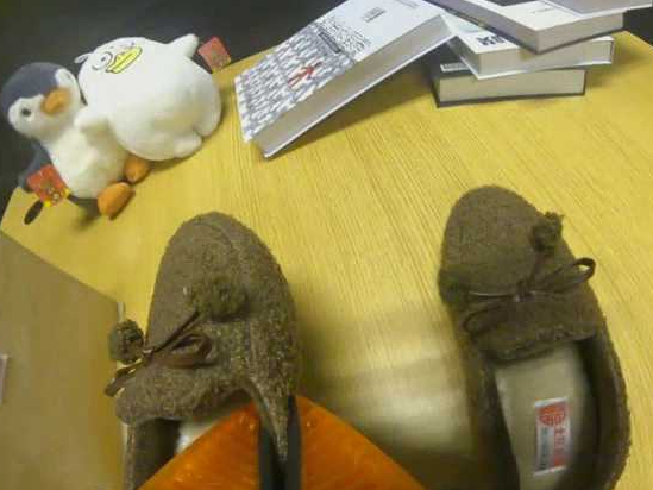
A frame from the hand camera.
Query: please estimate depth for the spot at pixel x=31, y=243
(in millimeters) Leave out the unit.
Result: 492
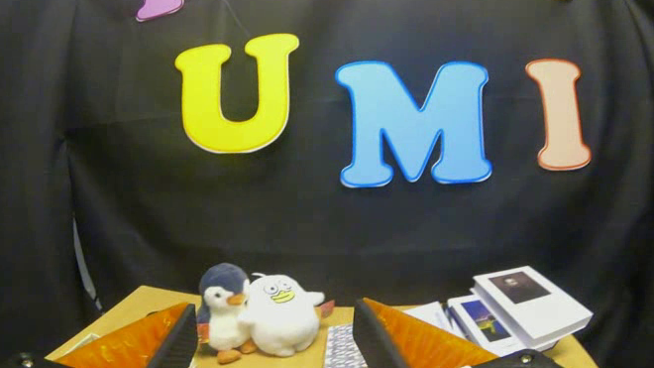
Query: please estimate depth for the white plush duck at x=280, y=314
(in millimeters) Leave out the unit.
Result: 568
